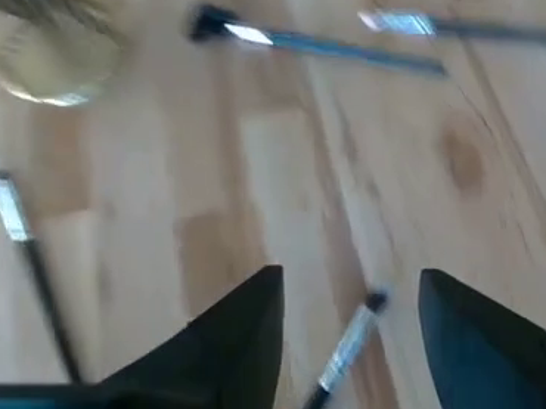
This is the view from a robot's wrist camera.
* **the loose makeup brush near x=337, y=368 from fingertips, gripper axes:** Left 2 millimetres / down 86 millimetres / forward 83 millimetres.
